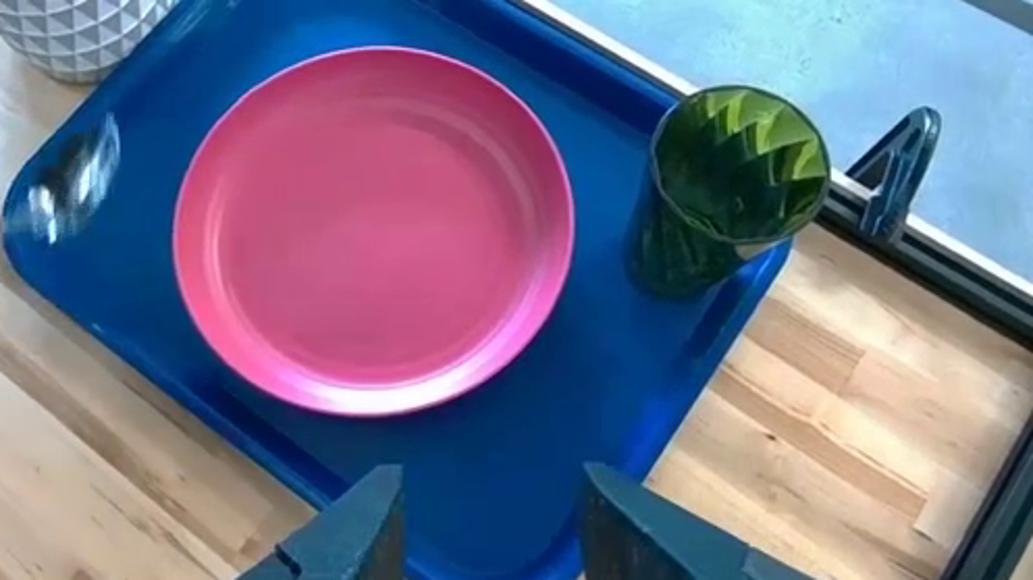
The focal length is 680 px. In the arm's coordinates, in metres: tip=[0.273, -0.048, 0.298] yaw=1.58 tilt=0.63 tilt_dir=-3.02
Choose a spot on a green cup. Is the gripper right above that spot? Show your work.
Green cup: at (734, 198)
Spot straight below the gripper: (494, 540)
Gap right in the picture ≈ 0.149 m
Gap up in the picture ≈ 0.201 m
Picture right, in the arm's axes = (cos(yaw), sin(yaw)) = (cos(1.58), sin(1.58)) = (-0.009, 1.000)
Picture up, in the arm's axes = (-sin(yaw), cos(yaw)) = (-1.000, -0.009)
Move = gap right × picture right + gap up × picture up = 0.149 × (-0.009, 1.000) + 0.201 × (-1.000, -0.009) = (-0.202, 0.147) m
New position = tip + move = (0.273, -0.048) + (-0.202, 0.147) = (0.071, 0.099) m
Distance to move = √((-0.202)² + 0.147²) = 0.250 m
Lined up (within 0.02 m)? 0.250 ≥ 0.02, so no
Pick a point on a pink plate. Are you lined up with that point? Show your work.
Pink plate: at (373, 229)
Spot straight below the gripper: (494, 540)
Gap right in the picture ≈ -0.077 m
Gap up in the picture ≈ 0.203 m
Picture right, in the arm's axes = (cos(yaw), sin(yaw)) = (cos(1.58), sin(1.58)) = (-0.009, 1.000)
Picture up, in the arm's axes = (-sin(yaw), cos(yaw)) = (-1.000, -0.009)
Move = gap right × picture right + gap up × picture up = -0.077 × (-0.009, 1.000) + 0.203 × (-1.000, -0.009) = (-0.202, -0.079) m
New position = tip + move = (0.273, -0.048) + (-0.202, -0.079) = (0.071, -0.127) m
Distance to move = √((-0.202)² + (-0.079)²) = 0.217 m
Lined up (within 0.02 m)? 0.217 ≥ 0.02, so no
